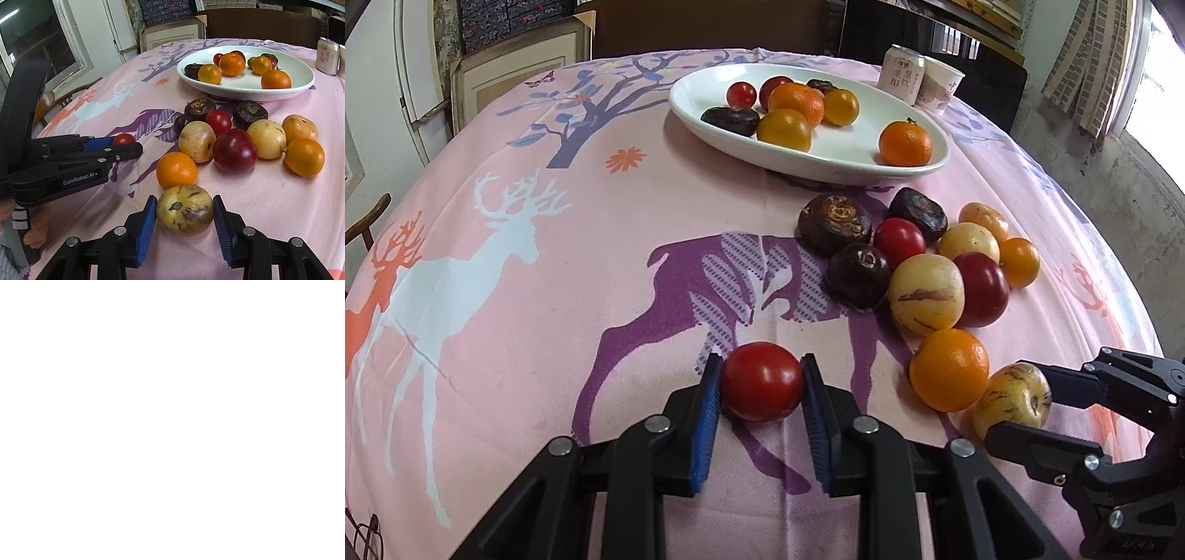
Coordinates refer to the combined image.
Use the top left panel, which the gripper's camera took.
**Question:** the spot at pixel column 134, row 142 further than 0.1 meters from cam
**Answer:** yes

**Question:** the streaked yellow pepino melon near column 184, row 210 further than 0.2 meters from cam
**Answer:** no

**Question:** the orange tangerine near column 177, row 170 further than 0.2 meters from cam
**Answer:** no

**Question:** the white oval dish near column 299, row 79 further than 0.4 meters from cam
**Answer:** no

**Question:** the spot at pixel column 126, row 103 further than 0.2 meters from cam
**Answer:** yes

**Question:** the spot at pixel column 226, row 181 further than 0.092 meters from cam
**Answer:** yes

